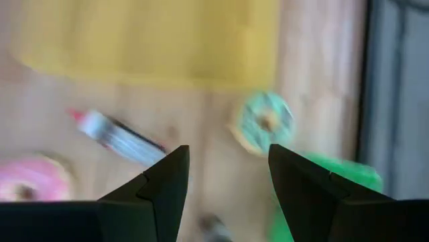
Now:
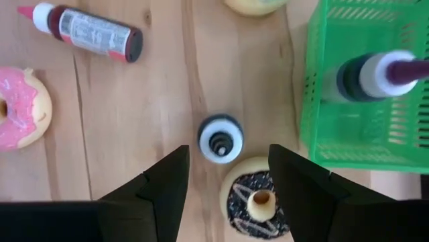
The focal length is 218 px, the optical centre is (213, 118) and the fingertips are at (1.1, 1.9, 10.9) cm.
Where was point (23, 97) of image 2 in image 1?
[54, 191]
